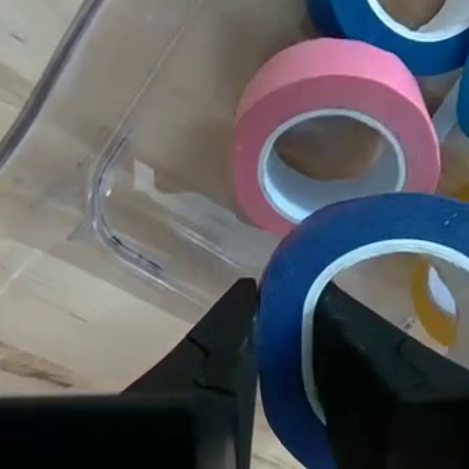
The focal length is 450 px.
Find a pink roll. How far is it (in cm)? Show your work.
Pixel: (330, 77)
Opposite edges: (232, 156), (422, 100)
Apparent size = sqrt((422 - 232)^2 + (156 - 100)^2) = 198 px
Actual size: about 5.3 cm
Distance = focal length * actual size / apparent size = 450 * 5.3 / 198 = 12.0 cm
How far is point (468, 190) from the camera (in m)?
0.154
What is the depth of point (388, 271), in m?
0.184
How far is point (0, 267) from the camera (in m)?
0.169
